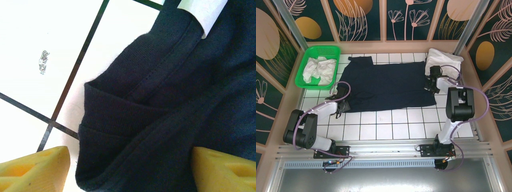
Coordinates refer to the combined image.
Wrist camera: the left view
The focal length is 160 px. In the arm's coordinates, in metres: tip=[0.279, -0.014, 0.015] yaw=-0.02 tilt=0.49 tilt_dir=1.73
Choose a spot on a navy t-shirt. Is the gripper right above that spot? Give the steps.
Navy t-shirt: pixel (160, 100)
Going straight down, the gripper lands at: (129, 154)
Gap right in the picture ≈ 0.018 m
Gap up in the picture ≈ 0.031 m
Picture right, in the arm's axes = (cos(yaw), sin(yaw)) = (cos(-0.02), sin(-0.02)) = (1.000, -0.020)
Picture up, in the arm's axes = (-sin(yaw), cos(yaw)) = (0.020, 1.000)
Move = gap right · picture right + gap up · picture up = 0.018 · (1.000, -0.020) + 0.031 · (0.020, 1.000) = (0.019, 0.031) m
New position = tip + move = (0.279, -0.014) + (0.019, 0.031) = (0.298, 0.017) m
Distance to move = √(0.019² + 0.031²) = 0.036 m
Lined up (within 0.02 m)? 0.036 ≥ 0.02, so no
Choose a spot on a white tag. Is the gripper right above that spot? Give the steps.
White tag: pixel (202, 12)
Going straight down, the gripper lands at: (129, 154)
Gap right in the picture ≈ 0.041 m
Gap up in the picture ≈ 0.081 m
Picture right, in the arm's axes = (cos(yaw), sin(yaw)) = (cos(-0.02), sin(-0.02)) = (1.000, -0.020)
Picture up, in the arm's axes = (-sin(yaw), cos(yaw)) = (0.020, 1.000)
Move = gap right · picture right + gap up · picture up = 0.041 · (1.000, -0.020) + 0.081 · (0.020, 1.000) = (0.043, 0.080) m
New position = tip + move = (0.279, -0.014) + (0.043, 0.080) = (0.322, 0.066) m
Distance to move = √(0.043² + 0.080²) = 0.091 m
Lined up (within 0.02 m)? 0.091 ≥ 0.02, so no
